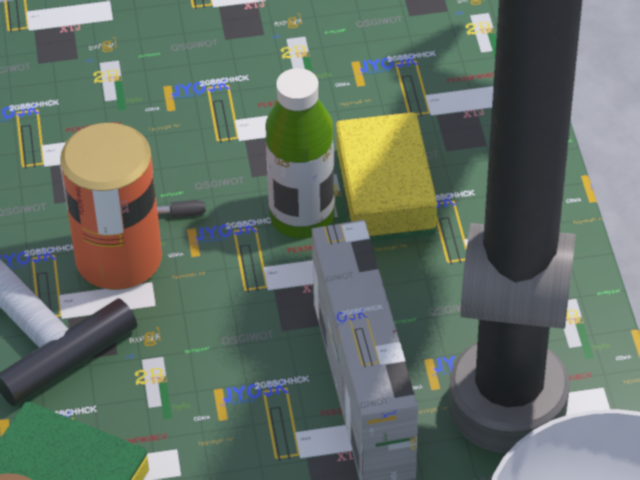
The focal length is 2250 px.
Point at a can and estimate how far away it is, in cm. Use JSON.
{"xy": [111, 205], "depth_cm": 162.3}
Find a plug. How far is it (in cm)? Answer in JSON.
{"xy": [183, 208], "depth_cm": 174.0}
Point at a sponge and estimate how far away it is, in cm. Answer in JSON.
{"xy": [386, 176], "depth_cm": 172.3}
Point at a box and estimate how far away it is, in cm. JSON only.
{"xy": [364, 353], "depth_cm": 154.7}
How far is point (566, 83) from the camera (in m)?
1.36
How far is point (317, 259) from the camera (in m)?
1.62
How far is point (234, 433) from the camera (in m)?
1.61
